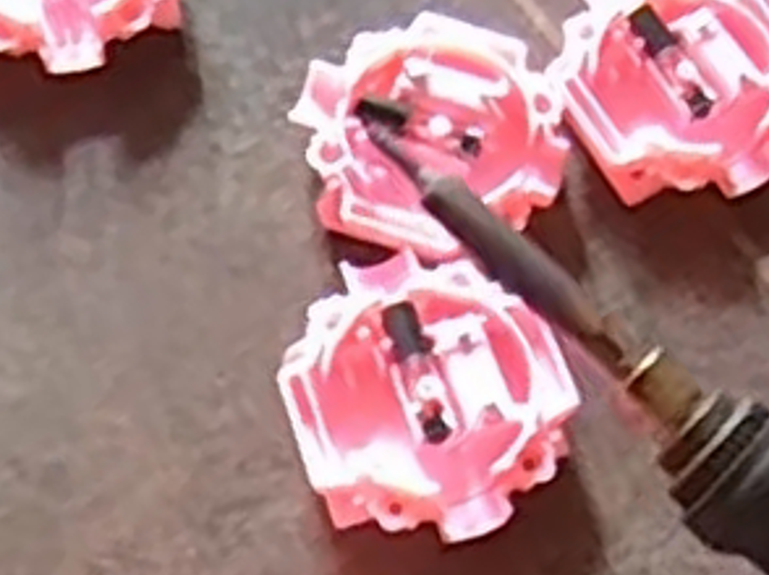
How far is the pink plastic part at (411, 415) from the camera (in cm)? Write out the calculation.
Endpoints: (281, 398), (580, 398)
Physical size: about 5.7 cm
Apparent size = 580 - 281 = 299 px
Focal length: about 1580 px
Depth = focal length * physical size / apparent size = 1580 * 5.7 / 299 = 30.1 cm
